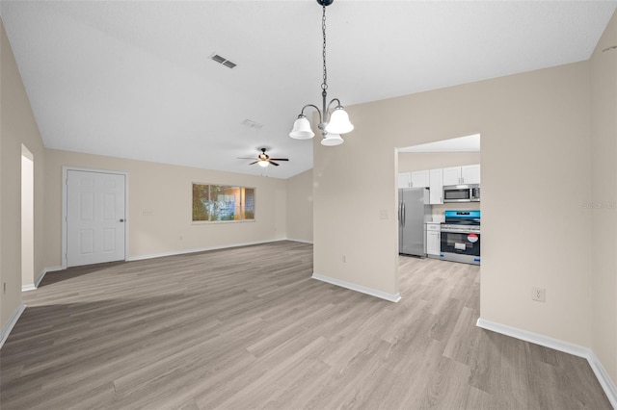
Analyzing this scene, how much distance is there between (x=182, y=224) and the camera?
6.57 metres

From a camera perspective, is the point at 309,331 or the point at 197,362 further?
the point at 309,331

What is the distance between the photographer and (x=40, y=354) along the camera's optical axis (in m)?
2.03

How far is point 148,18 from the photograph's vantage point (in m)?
2.09

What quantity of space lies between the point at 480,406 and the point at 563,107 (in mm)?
2580

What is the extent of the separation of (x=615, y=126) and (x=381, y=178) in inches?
80.0

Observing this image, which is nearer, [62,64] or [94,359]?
[94,359]

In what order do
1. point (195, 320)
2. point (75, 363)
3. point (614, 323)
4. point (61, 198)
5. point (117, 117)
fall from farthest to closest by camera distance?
point (61, 198) → point (117, 117) → point (195, 320) → point (75, 363) → point (614, 323)

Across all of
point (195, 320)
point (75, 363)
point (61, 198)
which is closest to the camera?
point (75, 363)

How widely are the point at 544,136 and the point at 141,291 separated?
534 centimetres

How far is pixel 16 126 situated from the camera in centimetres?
264

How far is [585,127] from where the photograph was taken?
6.70 ft

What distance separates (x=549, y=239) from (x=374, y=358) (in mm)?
1965

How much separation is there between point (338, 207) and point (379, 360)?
2.26 metres

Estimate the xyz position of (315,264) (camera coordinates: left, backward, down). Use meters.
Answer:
(-0.13, -4.16, 1.05)

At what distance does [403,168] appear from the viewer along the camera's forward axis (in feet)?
20.2

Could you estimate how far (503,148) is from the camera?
240 cm

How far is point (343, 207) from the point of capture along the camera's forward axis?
3762mm

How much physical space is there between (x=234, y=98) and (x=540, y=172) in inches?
156

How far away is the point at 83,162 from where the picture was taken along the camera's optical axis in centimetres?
505

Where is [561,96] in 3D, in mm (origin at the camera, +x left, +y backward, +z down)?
(-2320, -2145, -994)

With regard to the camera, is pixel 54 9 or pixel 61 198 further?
pixel 61 198

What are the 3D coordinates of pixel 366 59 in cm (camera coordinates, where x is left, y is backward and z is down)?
(-61, -245, -153)
